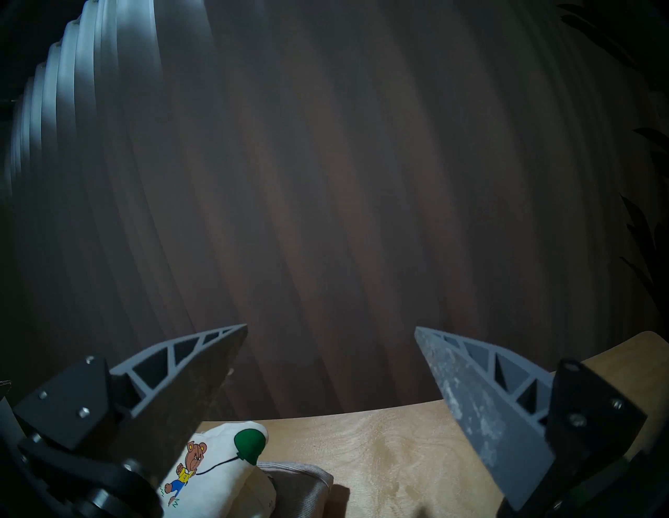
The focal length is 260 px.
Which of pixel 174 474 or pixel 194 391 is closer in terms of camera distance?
pixel 194 391

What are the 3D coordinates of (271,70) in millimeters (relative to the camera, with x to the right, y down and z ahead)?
(-175, -552, 689)

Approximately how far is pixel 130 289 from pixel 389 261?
41.69 inches

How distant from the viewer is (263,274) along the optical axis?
82.5 cm

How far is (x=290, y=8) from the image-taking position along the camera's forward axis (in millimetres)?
642

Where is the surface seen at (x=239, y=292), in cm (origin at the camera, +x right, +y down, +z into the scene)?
(-31.4, 12.2, 86.0)

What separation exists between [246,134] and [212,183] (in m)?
0.19

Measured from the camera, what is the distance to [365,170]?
2.272 feet

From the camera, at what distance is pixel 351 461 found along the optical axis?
0.23 meters

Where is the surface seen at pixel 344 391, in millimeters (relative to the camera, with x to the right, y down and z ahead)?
(46, 475, 868)

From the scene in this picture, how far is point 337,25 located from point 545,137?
2.157 ft

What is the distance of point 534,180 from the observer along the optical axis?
2.017ft

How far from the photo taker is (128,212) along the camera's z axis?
91.3 centimetres

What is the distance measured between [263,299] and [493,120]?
867mm

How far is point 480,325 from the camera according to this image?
0.72 metres

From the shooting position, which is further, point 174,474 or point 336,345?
point 336,345

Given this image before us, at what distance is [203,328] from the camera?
3.063ft

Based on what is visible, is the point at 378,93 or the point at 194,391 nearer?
the point at 194,391

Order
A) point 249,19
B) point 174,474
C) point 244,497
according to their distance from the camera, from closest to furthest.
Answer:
point 244,497
point 174,474
point 249,19

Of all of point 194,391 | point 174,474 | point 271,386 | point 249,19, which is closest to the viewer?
point 194,391

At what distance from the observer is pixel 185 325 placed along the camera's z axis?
95.2 centimetres

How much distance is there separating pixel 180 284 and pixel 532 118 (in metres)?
1.25

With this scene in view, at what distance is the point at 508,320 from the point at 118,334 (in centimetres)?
158.5
